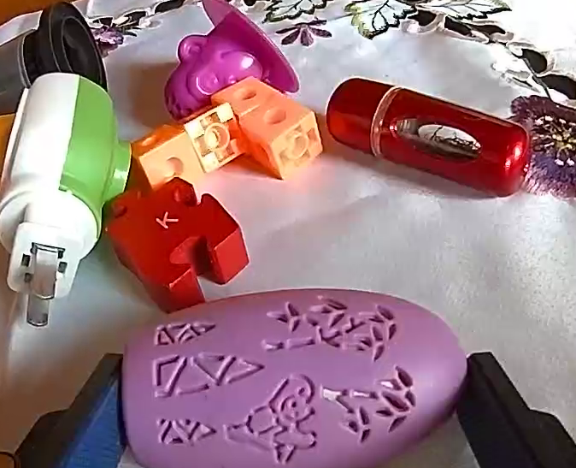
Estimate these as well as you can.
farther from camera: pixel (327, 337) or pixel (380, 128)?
Pixel (380, 128)
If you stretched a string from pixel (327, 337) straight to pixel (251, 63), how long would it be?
13.1 cm
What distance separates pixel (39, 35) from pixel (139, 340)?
16.8 cm
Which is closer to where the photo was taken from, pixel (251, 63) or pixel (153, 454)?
Pixel (153, 454)
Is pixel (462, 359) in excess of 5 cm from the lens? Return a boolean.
True
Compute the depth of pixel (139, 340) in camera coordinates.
10.6 cm
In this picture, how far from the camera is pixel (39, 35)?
20.4 cm
